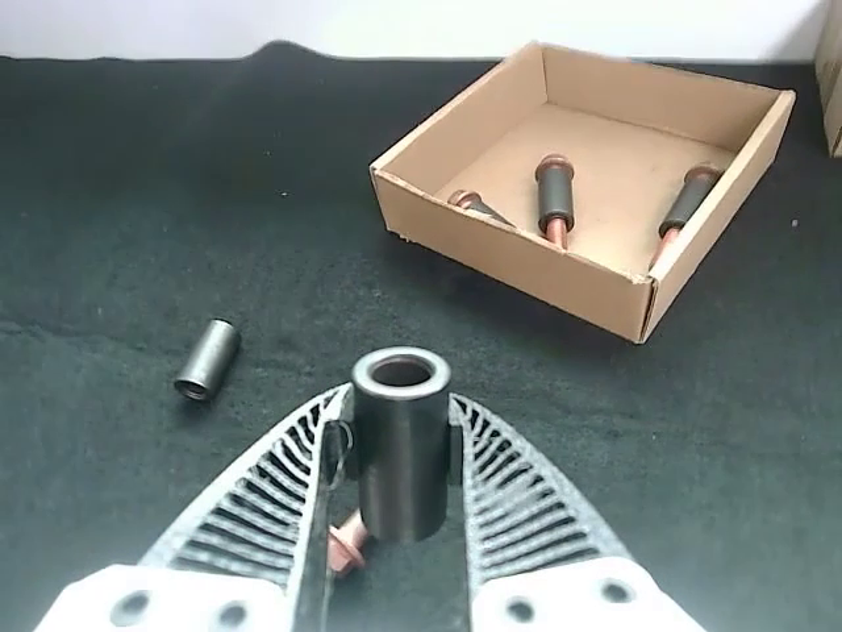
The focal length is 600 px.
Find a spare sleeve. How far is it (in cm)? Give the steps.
Pixel: (208, 358)
Endpoints: (188, 398), (230, 325)
Size in pixels = sqrt((230 - 188)^2 + (398 - 325)^2) = 84 px
True size ≈ 4.2 cm
Depth = focal length * true size / size in pixels = 600 * 4.2 / 84 = 30.0 cm
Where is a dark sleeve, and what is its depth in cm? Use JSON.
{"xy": [400, 462], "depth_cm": 11.8}
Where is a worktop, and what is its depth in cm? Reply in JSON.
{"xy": [133, 198], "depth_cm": 43.9}
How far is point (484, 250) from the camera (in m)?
0.299
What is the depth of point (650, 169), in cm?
33.8
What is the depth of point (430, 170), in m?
0.348
